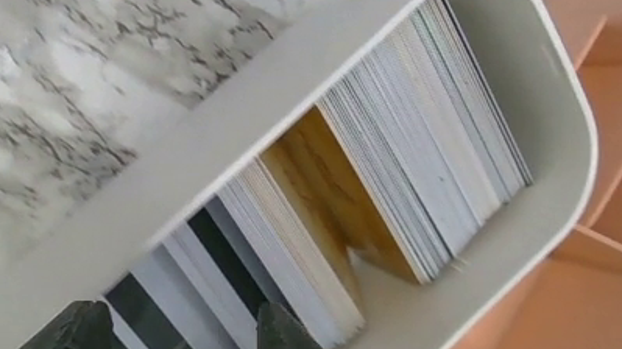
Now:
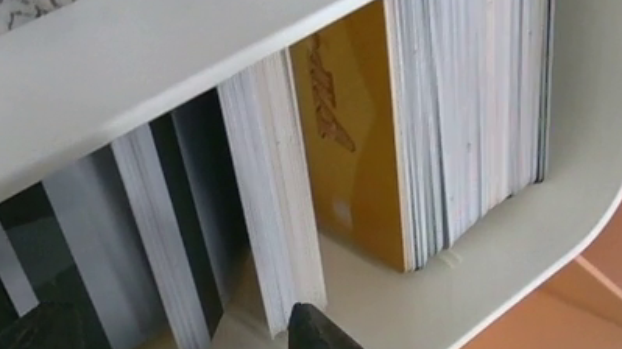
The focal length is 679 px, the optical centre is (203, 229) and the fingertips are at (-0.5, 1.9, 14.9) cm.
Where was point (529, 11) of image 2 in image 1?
[455, 69]
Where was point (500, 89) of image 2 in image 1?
[454, 131]
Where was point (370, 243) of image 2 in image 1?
[397, 267]
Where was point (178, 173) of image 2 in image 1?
[227, 254]
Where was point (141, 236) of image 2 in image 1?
[214, 301]
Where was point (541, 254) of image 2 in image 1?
[533, 246]
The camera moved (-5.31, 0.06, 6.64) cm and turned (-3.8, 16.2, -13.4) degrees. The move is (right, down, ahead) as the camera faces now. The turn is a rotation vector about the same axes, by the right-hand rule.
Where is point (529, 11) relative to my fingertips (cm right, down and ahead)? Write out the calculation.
Same point in image 1: (455, 69)
Lens distortion: small
With the camera's turn undone = (455, 69) rotated by (3.8, -16.2, 13.4) degrees = (289, 72)
Parallax in x = 289 - 529 = -240 px
Pixels from centre = 289 - 203 = 86 px
Depth = (focal length * move right - pixels from centre * move ahead) / parallax = (679 * (-5.31) - 86 * 6.64) / (-240) = (-3605.49 - 571.04) / (-240) = -4176.53 / (-240) = 17.4 cm
Right of the camera = (x - centre x) * depth / focal length = (529 - 203) * 17.4 / 679 = 8.4 cm
Down from the camera = (y - centre y) * depth / focal length = (11 - 229) * 17.4 / 679 = -5.6 cm
From the fingertips = (right, down, depth) - fingertips = (8.4, -5.6, 17.4) - (-0.5, 1.9, 14.9) = (8.9, -7.5, 2.5) cm
Between the fingers? no
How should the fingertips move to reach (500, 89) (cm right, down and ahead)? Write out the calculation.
Same point in image 1: (454, 131)
Lens distortion: small
With the camera's turn undone = (454, 131) rotated by (3.8, -16.2, 13.4) degrees = (274, 129)
Parallax in x = 274 - 500 = -226 px
Pixels from centre = 274 - 203 = 71 px
Depth = (focal length * move right - pixels from centre * move ahead) / parallax = (679 * (-5.31) - 71 * 6.64) / (-226) = (-3605.49 - 471.44) / (-226) = -4076.93 / (-226) = 18.0 cm
Right of the camera = (x - centre x) * depth / focal length = (500 - 203) * 18.0 / 679 = 7.9 cm
Down from the camera = (y - centre y) * depth / focal length = (89 - 229) * 18.0 / 679 = -3.7 cm
From the fingertips = (right, down, depth) - fingertips = (7.9, -3.7, 18.0) - (-0.5, 1.9, 14.9) = (8.4, -5.6, 3.1) cm
Between the fingers? no
